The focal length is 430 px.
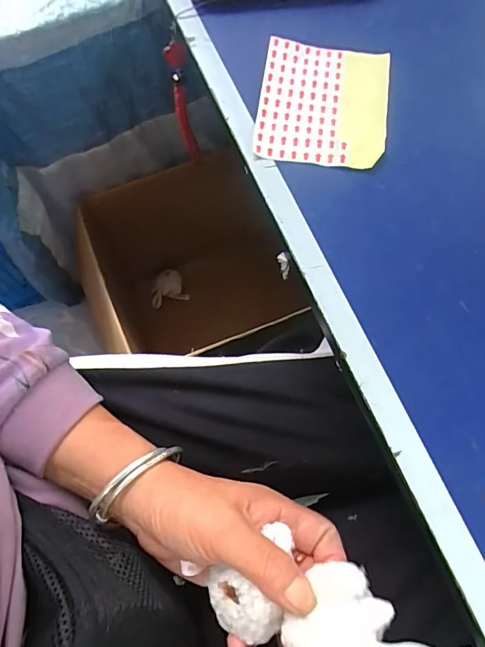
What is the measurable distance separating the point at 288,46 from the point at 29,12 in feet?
0.85

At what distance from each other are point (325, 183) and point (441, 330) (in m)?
0.13

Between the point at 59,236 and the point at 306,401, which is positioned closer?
the point at 306,401

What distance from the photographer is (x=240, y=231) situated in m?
0.80

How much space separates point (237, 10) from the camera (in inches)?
14.68

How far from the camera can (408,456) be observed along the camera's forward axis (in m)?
0.25

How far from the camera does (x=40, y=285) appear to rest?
2.064 feet

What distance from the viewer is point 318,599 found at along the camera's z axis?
0.735 ft

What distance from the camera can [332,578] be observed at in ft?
0.73

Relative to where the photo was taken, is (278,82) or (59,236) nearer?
(278,82)

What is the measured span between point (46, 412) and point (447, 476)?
25.1 centimetres

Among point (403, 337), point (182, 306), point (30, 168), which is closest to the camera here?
point (403, 337)

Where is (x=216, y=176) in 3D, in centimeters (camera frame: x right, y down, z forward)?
(-4.1, -23.1, 67.2)

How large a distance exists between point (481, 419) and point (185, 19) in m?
0.39

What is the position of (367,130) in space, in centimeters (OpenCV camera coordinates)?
(9.4, -14.5, 32.2)

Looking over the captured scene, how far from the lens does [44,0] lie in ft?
1.36

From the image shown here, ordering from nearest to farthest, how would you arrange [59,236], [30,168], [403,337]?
[403,337]
[30,168]
[59,236]

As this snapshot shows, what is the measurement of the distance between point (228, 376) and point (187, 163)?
39.5 cm

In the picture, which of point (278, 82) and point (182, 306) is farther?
point (182, 306)

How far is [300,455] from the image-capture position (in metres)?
0.34

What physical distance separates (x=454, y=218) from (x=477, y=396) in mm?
130

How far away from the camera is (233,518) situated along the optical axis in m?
0.24

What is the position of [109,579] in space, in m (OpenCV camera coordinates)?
(-0.078, 0.151, 0.253)
